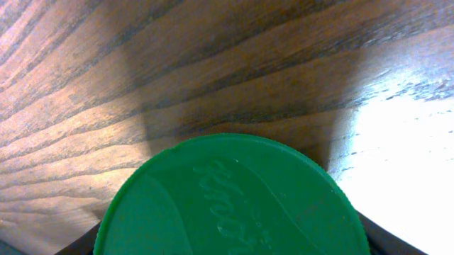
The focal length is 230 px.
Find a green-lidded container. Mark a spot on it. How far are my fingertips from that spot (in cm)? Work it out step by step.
Where the fingertips would meet: pixel (224, 210), depth ~ 9.5 cm
Green-lidded container: pixel (229, 195), depth ~ 6.0 cm
Ahead = object depth - fingertip depth = 6.0 - 9.5 = -3.5 cm
Right of the fingertips ~ 0.1 cm
Down from the fingertips ~ -1.7 cm
Total distance = sqrt(ahead**2 + right**2 + down**2) = sqrt((-3.5)**2 + 0.1**2 + (-1.7)**2) = 3.9 cm
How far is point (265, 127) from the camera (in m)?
0.083
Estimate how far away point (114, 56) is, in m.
0.081
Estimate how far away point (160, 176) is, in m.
0.063
